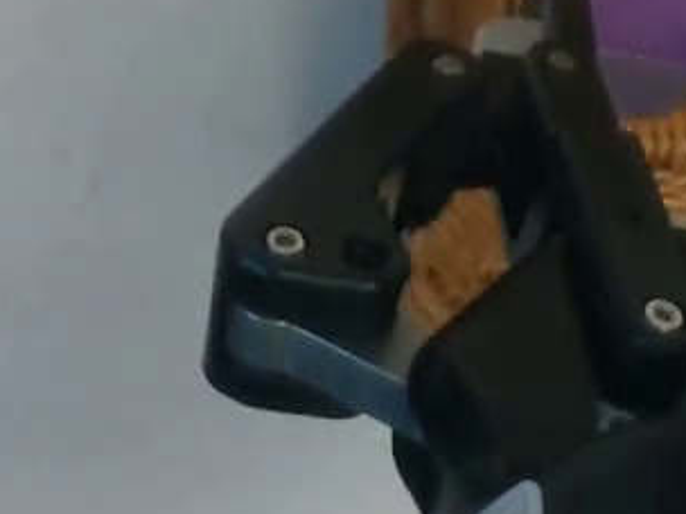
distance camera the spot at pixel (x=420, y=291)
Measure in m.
0.372 m
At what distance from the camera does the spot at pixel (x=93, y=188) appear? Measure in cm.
43.1 cm
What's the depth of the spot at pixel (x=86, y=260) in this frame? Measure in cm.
44.9 cm
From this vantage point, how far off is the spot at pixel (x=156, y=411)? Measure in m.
0.494 m
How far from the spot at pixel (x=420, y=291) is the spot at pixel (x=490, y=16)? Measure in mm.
76 mm
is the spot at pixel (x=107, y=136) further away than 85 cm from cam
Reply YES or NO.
NO
